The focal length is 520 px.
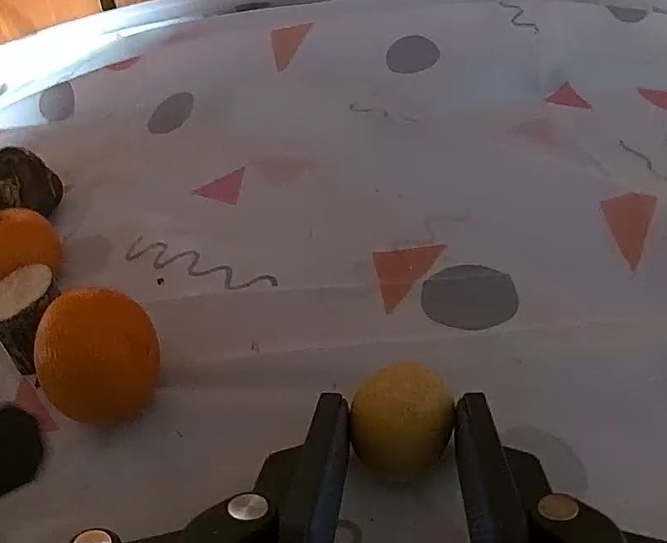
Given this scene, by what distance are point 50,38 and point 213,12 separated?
0.162 m

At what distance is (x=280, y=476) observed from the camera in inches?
3.61

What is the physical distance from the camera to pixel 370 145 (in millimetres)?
227

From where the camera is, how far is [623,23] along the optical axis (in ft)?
0.796

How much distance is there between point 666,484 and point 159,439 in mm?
136

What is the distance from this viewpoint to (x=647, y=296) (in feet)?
0.473

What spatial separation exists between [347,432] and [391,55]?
223 millimetres

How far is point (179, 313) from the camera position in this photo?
0.170 metres

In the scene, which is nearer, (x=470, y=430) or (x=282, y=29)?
(x=470, y=430)

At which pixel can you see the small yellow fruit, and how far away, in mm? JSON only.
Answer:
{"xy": [402, 420], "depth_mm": 110}

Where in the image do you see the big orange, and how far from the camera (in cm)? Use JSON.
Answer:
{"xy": [97, 354], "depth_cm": 12.6}

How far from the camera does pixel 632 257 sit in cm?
15.6

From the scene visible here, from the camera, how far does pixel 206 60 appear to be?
283 millimetres

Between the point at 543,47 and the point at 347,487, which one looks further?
the point at 543,47

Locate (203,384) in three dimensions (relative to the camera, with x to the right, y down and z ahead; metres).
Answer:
(-0.039, 0.033, 0.148)

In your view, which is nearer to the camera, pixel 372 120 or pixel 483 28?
pixel 372 120

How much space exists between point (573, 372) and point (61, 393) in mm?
143

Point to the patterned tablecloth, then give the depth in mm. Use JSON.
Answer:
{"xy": [665, 205], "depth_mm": 172}

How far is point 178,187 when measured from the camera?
0.740 feet

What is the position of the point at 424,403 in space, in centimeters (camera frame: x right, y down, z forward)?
(2.0, 3.0, 11.3)
